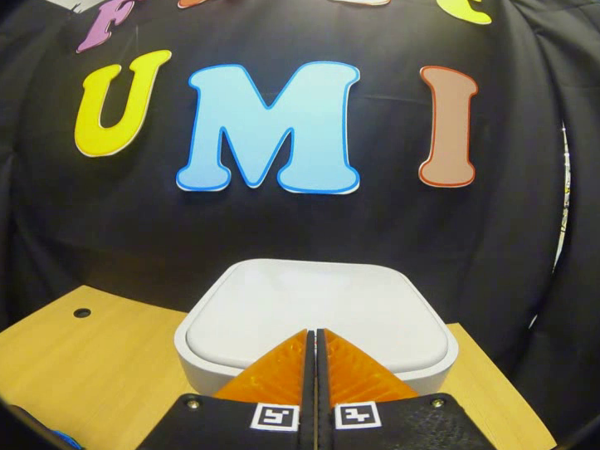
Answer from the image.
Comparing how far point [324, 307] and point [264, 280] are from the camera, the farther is point [264, 280].
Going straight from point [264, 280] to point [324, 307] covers 78 millimeters.
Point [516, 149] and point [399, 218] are 365 millimeters apart.
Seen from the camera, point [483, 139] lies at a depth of 455 millimeters.
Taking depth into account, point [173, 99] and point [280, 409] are 594 millimeters apart.
